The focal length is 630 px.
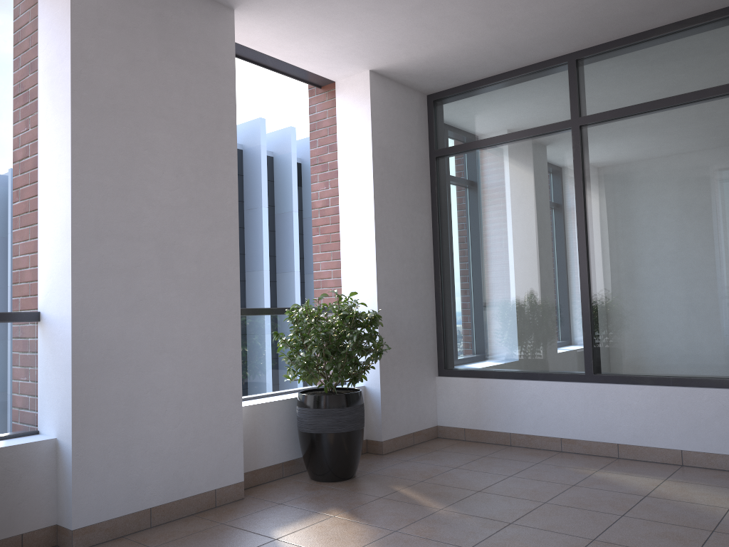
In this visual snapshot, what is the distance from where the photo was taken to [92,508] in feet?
9.69

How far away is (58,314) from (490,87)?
3.64 meters

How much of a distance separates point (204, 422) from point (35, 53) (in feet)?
7.00

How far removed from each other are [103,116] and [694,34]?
3.68m

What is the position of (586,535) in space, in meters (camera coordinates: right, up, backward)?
(1.01, -1.19, -2.87)

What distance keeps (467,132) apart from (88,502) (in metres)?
3.82

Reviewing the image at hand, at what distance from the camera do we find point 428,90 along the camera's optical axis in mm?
5313

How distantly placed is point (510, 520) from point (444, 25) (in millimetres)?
3015

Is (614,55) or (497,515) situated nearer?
(497,515)

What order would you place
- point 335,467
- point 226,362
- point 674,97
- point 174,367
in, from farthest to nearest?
point 674,97
point 335,467
point 226,362
point 174,367

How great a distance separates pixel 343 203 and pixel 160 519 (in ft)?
8.71

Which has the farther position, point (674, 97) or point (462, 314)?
point (462, 314)

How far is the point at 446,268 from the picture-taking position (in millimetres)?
5292

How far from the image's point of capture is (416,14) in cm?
396

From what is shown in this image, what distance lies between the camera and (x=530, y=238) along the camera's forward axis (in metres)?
4.82

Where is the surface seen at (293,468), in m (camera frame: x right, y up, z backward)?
(-0.47, -1.28, -4.15)

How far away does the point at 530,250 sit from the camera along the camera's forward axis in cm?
482

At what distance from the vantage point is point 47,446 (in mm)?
2956

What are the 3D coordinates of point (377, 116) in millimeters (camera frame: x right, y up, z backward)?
(102, 1211, -4871)

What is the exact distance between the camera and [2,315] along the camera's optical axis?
3.01 meters

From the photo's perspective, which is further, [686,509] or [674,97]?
[674,97]

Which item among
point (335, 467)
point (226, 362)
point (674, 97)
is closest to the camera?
point (226, 362)

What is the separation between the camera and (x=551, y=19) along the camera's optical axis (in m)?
4.09
